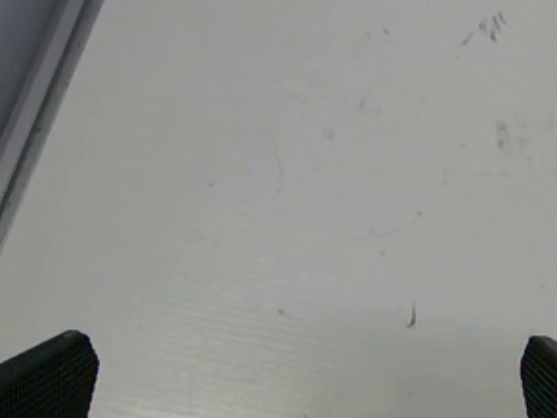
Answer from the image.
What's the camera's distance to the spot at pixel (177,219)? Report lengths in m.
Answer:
About 0.419 metres
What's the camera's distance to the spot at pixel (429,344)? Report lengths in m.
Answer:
About 0.387 metres
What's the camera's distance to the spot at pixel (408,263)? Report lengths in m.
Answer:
About 0.409 metres
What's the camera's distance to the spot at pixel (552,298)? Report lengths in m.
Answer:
About 0.401 metres
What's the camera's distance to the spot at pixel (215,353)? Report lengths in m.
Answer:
About 0.382 metres
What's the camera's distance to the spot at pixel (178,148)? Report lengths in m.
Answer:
About 0.441 metres
